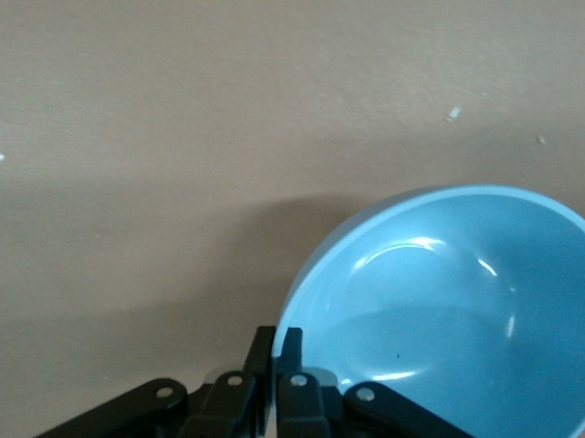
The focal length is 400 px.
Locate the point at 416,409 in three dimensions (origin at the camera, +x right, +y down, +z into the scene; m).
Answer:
(0.032, 0.050, 0.104)

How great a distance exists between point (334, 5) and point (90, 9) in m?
0.115

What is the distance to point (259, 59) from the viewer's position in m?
0.198

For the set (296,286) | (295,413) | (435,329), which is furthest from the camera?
(435,329)

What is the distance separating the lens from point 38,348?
0.692ft

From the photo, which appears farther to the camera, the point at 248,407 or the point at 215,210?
the point at 215,210

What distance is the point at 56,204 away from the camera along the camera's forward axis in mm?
199

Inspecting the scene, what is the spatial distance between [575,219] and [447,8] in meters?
0.132

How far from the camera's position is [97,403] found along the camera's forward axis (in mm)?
220

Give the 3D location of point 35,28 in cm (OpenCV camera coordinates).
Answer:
(-11.7, -8.7, 18.4)

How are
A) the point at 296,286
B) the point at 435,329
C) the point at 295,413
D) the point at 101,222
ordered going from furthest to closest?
the point at 101,222 > the point at 435,329 > the point at 296,286 > the point at 295,413

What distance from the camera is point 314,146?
0.207 m

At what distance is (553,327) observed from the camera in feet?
0.519

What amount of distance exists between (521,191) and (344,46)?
0.383ft

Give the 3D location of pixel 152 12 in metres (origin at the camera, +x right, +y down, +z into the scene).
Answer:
(-0.066, -0.097, 0.188)

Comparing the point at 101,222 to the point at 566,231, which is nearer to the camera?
the point at 566,231

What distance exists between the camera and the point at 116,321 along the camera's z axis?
21.3 centimetres

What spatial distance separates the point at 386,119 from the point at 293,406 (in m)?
0.155

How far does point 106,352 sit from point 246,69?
16.5 cm

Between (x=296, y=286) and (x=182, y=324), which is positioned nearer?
(x=296, y=286)

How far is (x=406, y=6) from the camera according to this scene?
202 millimetres

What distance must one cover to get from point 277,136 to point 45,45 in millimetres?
114

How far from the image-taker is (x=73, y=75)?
0.620 feet
